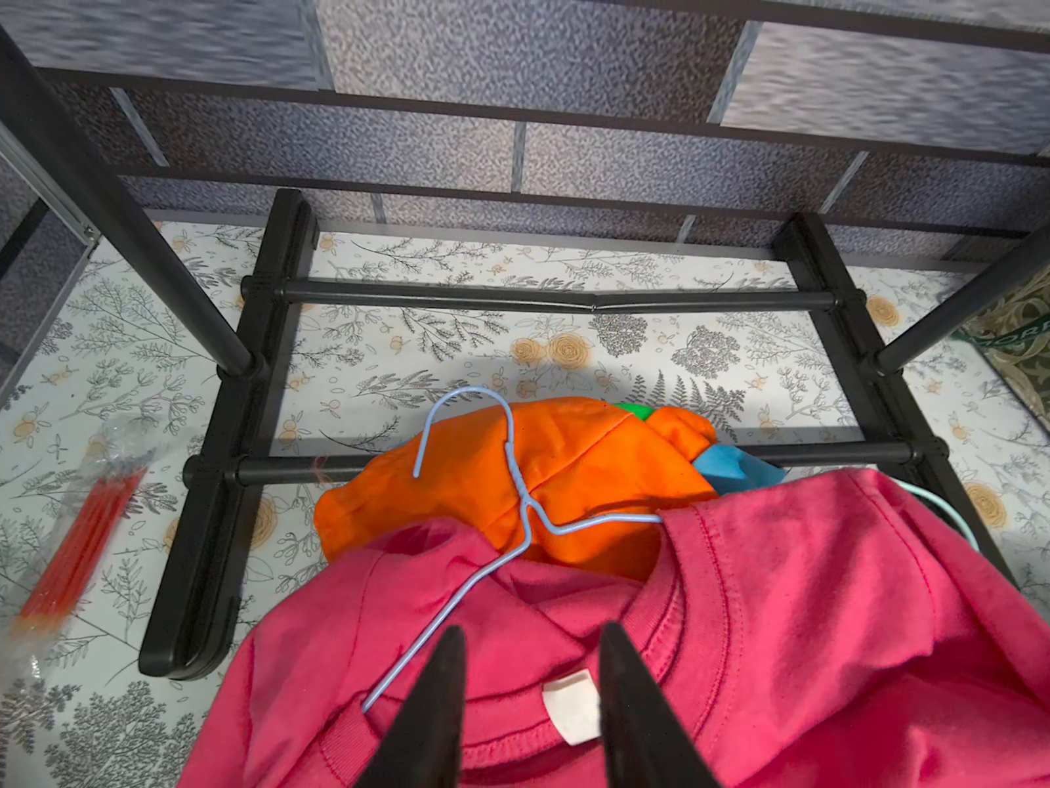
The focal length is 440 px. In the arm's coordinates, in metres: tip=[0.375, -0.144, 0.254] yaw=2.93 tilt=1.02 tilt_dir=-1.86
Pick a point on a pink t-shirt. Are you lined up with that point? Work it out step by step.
Pink t-shirt: pixel (776, 649)
Spot straight below the gripper: (494, 661)
Offset right in the picture ≈ 0.127 m
Offset up in the picture ≈ 0.004 m
Picture right, in the arm's axes = (cos(yaw), sin(yaw)) = (cos(2.93), sin(2.93)) = (-0.978, 0.210)
Picture up, in the arm's axes = (-sin(yaw), cos(yaw)) = (-0.210, -0.978)
Move = offset right × picture right + offset up × picture up = 0.127 × (-0.978, 0.210) + 0.004 × (-0.210, -0.978) = (-0.125, 0.023) m
Target = tip + move = (0.375, -0.144) + (-0.125, 0.023) = (0.250, -0.121) m
Length of the move = √((-0.125)² + 0.023²) = 0.127 m
Lined up (within 0.02 m)? 0.127 ≥ 0.02, so no
